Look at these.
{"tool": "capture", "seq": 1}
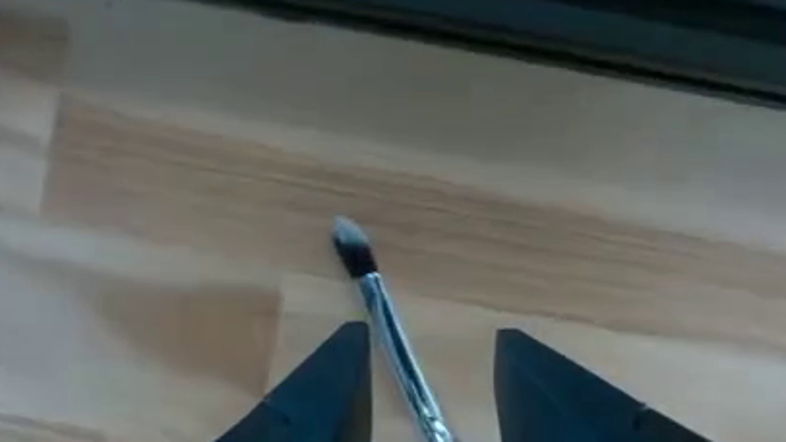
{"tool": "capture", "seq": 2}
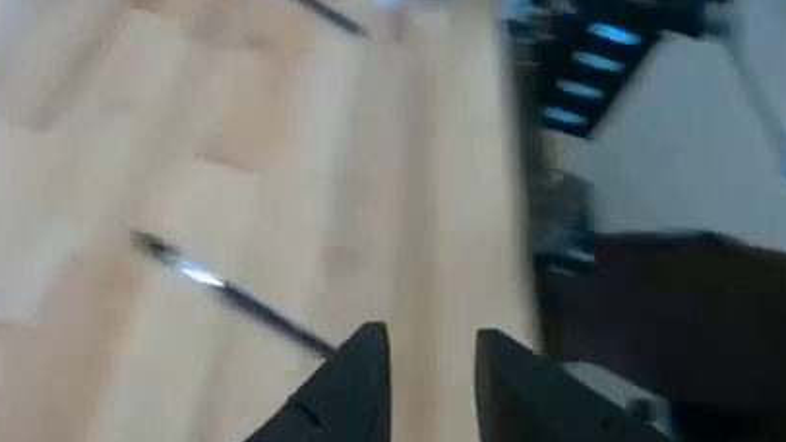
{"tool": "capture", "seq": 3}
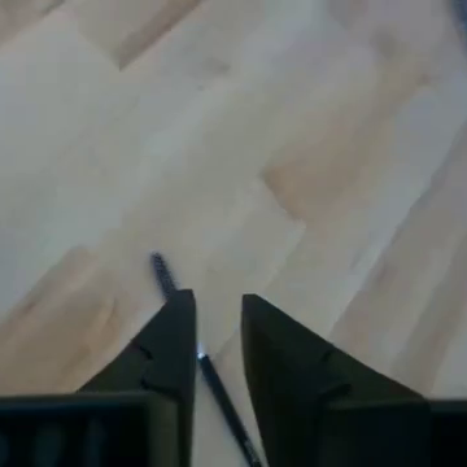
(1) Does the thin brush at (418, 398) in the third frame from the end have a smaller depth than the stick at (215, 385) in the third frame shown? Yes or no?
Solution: Yes
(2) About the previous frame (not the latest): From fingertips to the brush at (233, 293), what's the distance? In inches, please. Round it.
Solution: 10
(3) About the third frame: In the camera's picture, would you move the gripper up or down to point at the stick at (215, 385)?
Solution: down
